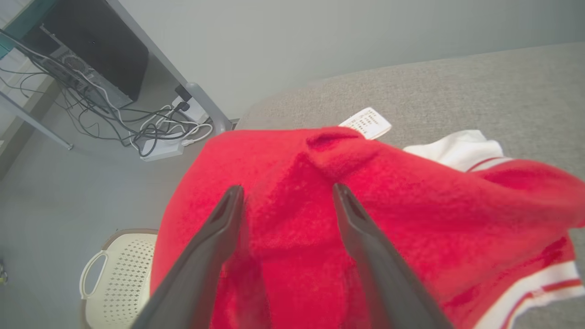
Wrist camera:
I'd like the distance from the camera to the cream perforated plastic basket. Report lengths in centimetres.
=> 63.7 centimeters
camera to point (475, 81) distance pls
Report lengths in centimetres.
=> 20.8 centimeters
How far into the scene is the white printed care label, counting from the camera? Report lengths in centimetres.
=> 22.1 centimeters
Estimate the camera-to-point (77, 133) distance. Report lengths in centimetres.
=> 135.7 centimeters
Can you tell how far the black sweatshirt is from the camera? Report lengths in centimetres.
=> Black sweatshirt not visible
